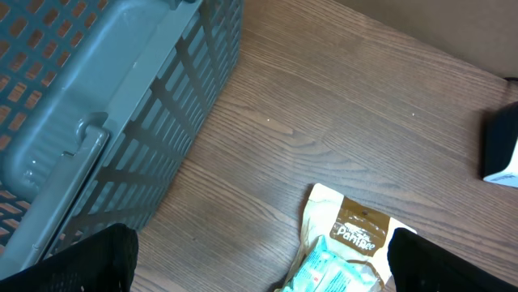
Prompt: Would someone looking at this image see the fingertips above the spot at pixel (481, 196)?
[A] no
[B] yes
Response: A

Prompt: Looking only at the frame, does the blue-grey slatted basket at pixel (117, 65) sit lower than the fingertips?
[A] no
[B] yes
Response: A

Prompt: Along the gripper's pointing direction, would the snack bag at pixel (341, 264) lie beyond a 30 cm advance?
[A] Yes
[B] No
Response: B

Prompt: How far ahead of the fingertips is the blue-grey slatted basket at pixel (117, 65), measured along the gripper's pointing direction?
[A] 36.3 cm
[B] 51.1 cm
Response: A

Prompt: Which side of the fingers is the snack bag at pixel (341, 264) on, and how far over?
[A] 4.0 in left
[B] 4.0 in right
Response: B

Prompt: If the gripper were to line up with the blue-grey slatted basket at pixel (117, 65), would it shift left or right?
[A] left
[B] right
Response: A

